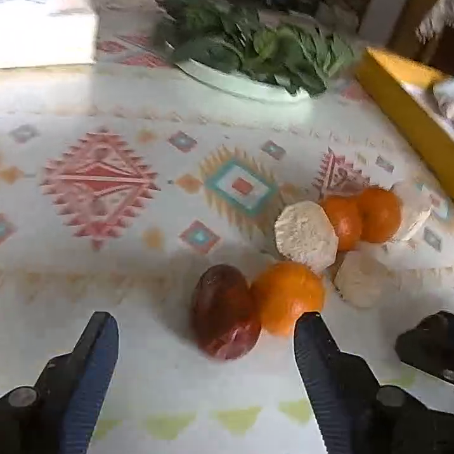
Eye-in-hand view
Should a person facing the camera turn right to look at the orange fruit seen at x=343, y=210?
Answer: no
To separate the dark brown fruit seen at x=224, y=312 from the orange fruit seen at x=343, y=210 by inserting the gripper between them, on which side of the dark brown fruit seen at x=224, y=312 does it enter in the image, left or right?
Answer: right
